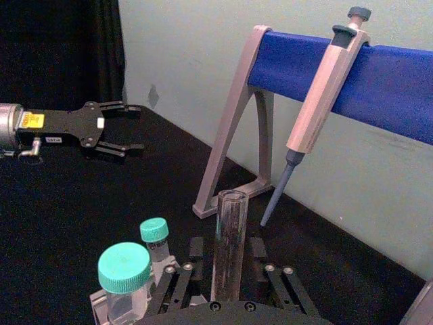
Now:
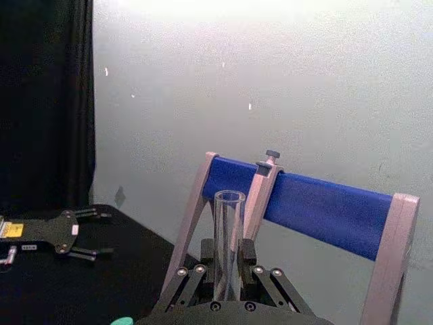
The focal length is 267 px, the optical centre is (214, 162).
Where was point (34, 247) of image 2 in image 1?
[59, 140]
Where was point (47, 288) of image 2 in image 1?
[84, 182]
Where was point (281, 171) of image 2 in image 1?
[367, 43]
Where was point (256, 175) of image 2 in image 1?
[330, 46]
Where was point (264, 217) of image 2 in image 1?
[332, 109]
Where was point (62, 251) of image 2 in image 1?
[88, 145]
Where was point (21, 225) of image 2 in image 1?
[42, 116]
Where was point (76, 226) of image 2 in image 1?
[102, 119]
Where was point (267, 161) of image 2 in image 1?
[349, 25]
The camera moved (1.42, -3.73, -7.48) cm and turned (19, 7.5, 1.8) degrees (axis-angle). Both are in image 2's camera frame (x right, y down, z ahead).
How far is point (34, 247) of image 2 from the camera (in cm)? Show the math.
Match in image 1: (59, 140)
Lens distortion: small
With the camera's turn undone = (59, 140) rotated by (-19, -7.5, -1.8) degrees = (2, 239)
Shift in x = 2 − 34 = -32 px
Pixels from centre = 2 − 214 = -212 px
Depth = (focal length × move right − pixels from centre × move ahead) ÷ shift = (267 × 1.42 − (-212) × (-7.48)) ÷ (-32) = (379.14 − 1585.76) ÷ (-32) = -1206.62 ÷ (-32) = 37.7 cm
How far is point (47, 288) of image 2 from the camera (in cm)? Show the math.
Match in image 1: (84, 182)
Lens distortion: small
With the camera's turn undone = (84, 182) rotated by (-19, -7.5, -1.8) degrees = (25, 289)
Shift in x = 25 − 47 = -22 px
Pixels from centre = 25 − 214 = -189 px
Depth = (focal length × move right − pixels from centre × move ahead) ÷ shift = (267 × 1.42 − (-189) × (-7.48)) ÷ (-22) = (379.14 − 1413.72) ÷ (-22) = -1034.58 ÷ (-22) = 47.0 cm
